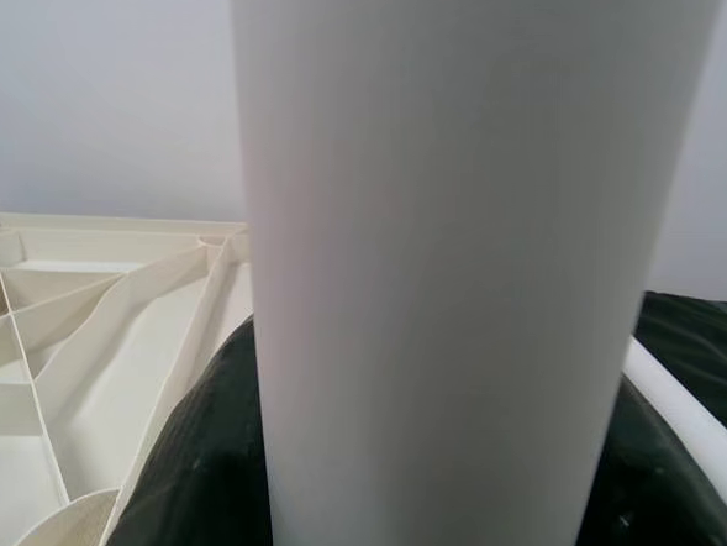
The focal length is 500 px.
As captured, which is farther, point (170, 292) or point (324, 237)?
point (170, 292)

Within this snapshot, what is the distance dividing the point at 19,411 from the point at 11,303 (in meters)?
0.159

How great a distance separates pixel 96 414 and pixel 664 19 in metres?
0.309

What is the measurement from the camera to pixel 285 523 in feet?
0.201

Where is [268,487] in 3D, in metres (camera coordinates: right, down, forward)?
(-0.012, 0.027, 0.062)

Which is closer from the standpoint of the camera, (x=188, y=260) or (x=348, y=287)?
(x=348, y=287)

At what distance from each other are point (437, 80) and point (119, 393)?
1.013ft

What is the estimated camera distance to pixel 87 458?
24.5cm

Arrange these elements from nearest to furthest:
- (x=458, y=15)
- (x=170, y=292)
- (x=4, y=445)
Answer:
1. (x=458, y=15)
2. (x=4, y=445)
3. (x=170, y=292)

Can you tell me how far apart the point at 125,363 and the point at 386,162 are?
330 millimetres

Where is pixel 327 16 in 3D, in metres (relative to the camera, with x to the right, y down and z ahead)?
(-0.003, -0.024, 0.047)

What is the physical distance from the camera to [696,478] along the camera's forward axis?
63 millimetres

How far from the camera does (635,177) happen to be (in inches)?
2.03

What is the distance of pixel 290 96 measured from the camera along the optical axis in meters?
0.051

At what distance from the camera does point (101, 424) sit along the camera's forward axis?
0.885 feet

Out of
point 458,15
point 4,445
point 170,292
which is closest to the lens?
point 458,15

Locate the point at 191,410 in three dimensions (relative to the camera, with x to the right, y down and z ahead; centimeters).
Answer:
(-2.2, 1.8, 6.3)

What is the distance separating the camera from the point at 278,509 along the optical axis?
0.062m

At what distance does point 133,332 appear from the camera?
1.197 feet

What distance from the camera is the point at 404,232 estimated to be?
0.169 ft

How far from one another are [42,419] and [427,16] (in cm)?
28.5

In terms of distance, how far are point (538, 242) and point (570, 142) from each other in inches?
0.40

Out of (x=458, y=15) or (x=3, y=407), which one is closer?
(x=458, y=15)
